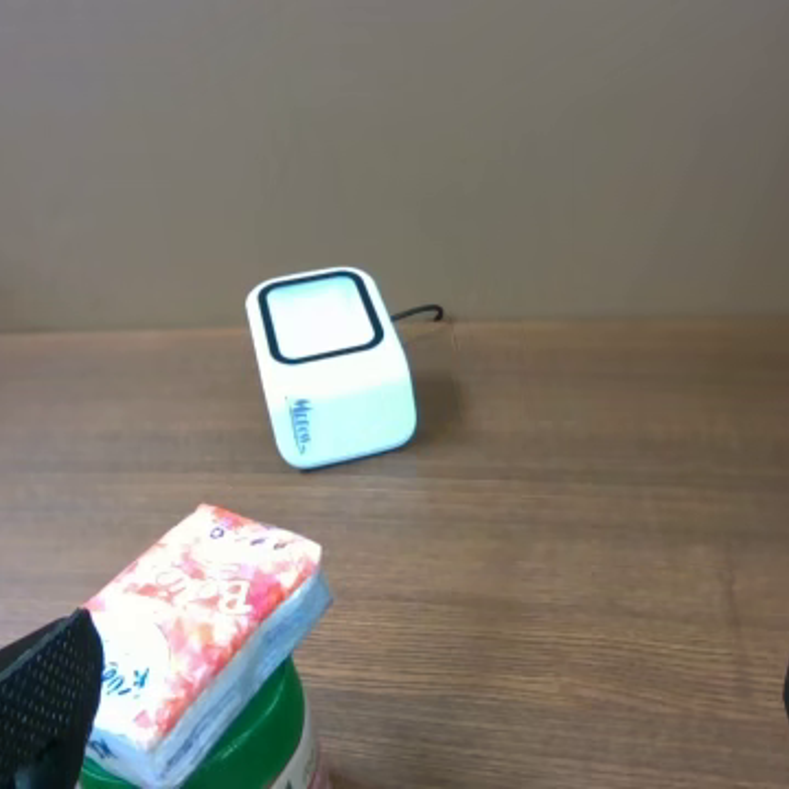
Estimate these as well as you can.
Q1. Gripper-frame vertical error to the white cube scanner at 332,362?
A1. 9.2cm down

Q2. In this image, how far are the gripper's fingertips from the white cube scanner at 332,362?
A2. 34.8cm

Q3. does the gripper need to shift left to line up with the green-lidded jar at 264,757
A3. yes

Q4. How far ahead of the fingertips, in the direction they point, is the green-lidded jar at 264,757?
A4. 6.1cm

